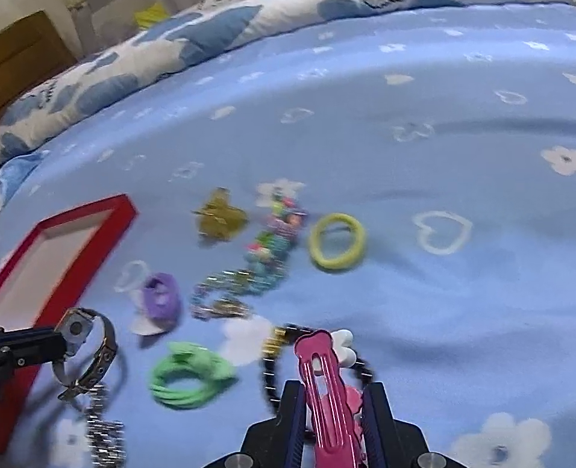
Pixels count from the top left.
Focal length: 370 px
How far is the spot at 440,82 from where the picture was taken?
It's about 0.397 meters away.
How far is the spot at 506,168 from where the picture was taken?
It's about 0.249 meters away.
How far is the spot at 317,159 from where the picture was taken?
It's about 0.334 meters away.
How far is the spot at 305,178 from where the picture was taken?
It's about 0.317 meters away.
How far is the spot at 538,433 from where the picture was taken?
It's about 0.105 meters away.
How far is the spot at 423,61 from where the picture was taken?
It's about 0.465 meters away.
